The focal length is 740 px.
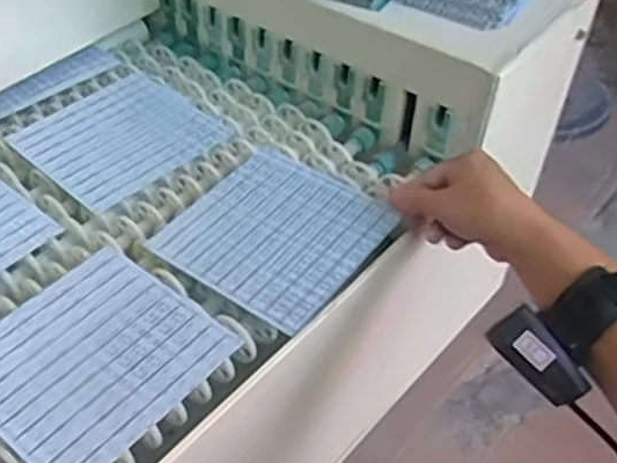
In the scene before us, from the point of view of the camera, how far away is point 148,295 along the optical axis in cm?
55.3

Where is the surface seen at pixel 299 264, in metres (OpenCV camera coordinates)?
(-0.008, 0.026, 0.584)

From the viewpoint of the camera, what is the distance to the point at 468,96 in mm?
660

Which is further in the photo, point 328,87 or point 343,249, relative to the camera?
point 328,87

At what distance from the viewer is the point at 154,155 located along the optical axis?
677 millimetres

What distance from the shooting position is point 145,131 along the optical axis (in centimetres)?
70.0

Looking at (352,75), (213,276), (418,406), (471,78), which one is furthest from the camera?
(418,406)

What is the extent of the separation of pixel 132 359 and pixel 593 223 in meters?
1.95

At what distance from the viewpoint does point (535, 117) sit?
0.91 metres

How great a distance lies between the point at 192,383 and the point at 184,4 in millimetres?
480

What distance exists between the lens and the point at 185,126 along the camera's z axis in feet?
2.33

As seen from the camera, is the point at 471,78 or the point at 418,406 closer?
the point at 471,78

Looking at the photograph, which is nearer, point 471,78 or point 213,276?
point 213,276

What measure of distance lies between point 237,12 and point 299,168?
208 mm

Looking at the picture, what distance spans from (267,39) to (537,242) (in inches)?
14.62

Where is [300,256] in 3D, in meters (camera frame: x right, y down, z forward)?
(-0.007, 0.020, 0.591)

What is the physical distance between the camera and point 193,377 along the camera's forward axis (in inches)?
19.84

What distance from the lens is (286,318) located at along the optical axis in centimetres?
54.3

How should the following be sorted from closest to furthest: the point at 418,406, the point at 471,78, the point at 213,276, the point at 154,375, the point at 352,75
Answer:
the point at 154,375
the point at 213,276
the point at 471,78
the point at 352,75
the point at 418,406

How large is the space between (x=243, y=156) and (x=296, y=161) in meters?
0.05

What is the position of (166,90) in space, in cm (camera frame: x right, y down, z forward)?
(-14.4, -14.2, 74.4)

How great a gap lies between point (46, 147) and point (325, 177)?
260 millimetres

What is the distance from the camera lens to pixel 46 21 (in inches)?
28.64
